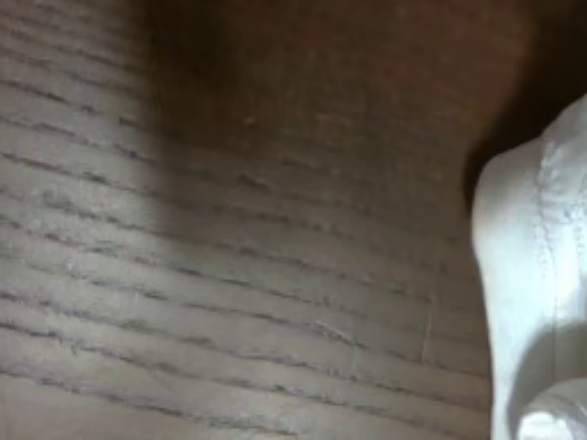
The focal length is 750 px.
Work out how much farther the spot at (471, 379) lies from the camera than the spot at (152, 46) does.
1: 1.4 cm 2: 2.7 cm
=> 2: 2.7 cm
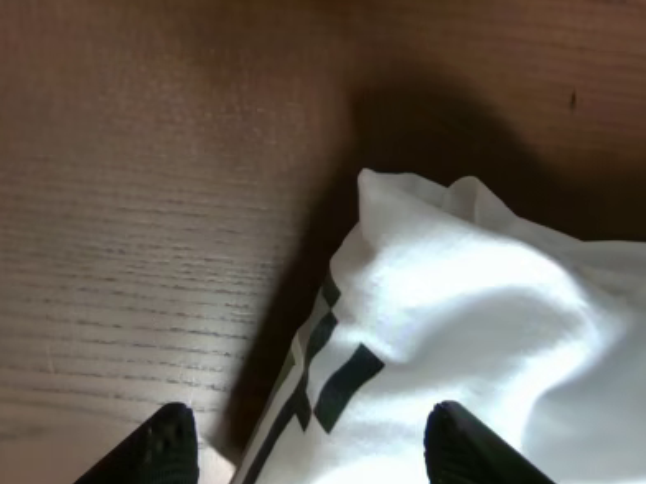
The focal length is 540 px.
Work out how much farther the spot at (46, 232) lies from the camera than the spot at (407, 448) does.
1: 2.4 cm 2: 5.2 cm 3: 11.1 cm 4: 24.0 cm
=> 2: 5.2 cm
